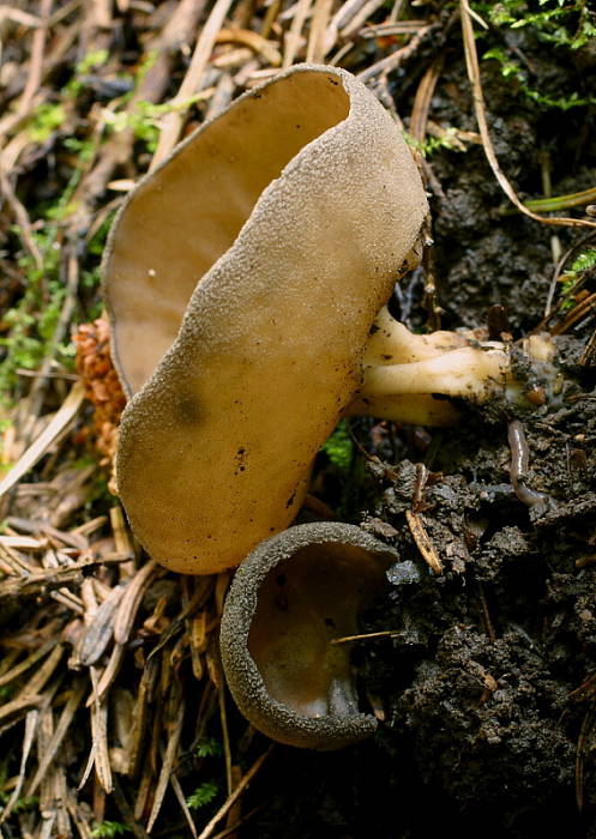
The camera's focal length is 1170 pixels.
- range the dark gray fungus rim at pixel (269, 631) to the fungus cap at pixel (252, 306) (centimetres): 3
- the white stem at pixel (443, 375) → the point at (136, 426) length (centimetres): 3
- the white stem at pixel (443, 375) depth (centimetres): 11
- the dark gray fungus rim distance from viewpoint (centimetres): 10
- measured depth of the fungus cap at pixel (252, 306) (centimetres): 9
